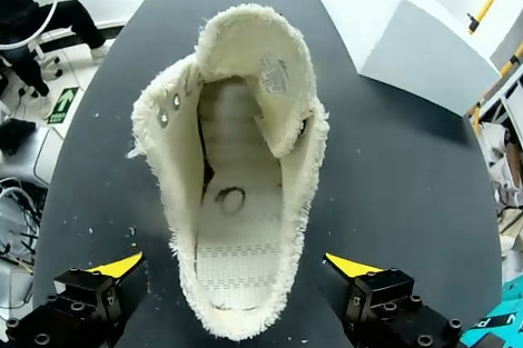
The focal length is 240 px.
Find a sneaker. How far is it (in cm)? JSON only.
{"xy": [238, 218], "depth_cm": 17.7}
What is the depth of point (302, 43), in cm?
9.3
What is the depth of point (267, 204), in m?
0.183
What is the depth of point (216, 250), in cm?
16.5
